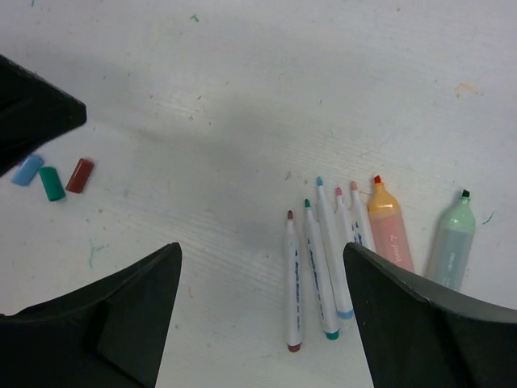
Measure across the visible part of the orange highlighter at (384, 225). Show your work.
True size ≈ 2.4 cm
Endpoints: (371, 228), (403, 221)
Size in pixels = √((403 - 371)² + (228 - 221)²) = 33 px
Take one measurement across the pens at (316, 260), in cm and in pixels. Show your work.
True size ≈ 11.1 cm
Endpoints: (304, 200), (333, 338)
Size in pixels = √((333 - 304)² + (338 - 200)²) = 141 px
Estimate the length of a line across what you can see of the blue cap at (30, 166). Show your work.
True size ≈ 3.2 cm
Endpoints: (17, 184), (39, 156)
Size in pixels = √((39 - 17)² + (184 - 156)²) = 36 px
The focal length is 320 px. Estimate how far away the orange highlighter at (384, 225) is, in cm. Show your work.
Distance from the camera = focal length × true size / size in pixels = 320 × 2.4 / 33 = 23.3 cm
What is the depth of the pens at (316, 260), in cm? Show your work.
Distance from the camera = focal length × true size / size in pixels = 320 × 11.1 / 141 = 25.2 cm
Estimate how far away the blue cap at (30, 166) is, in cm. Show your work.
Distance from the camera = focal length × true size / size in pixels = 320 × 3.2 / 36 = 28.4 cm
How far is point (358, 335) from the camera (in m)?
0.25
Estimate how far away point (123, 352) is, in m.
0.09
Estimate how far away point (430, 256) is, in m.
0.24
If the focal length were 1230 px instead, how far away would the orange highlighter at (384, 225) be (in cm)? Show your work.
Distance from the camera = focal length × true size / size in pixels = 1230 × 2.4 / 33 = 89.5 cm
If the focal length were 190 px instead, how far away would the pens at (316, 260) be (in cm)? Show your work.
Distance from the camera = focal length × true size / size in pixels = 190 × 11.1 / 141 = 15.0 cm
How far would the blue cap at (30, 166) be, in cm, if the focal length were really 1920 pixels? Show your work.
Distance from the camera = focal length × true size / size in pixels = 1920 × 3.2 / 36 = 170.7 cm
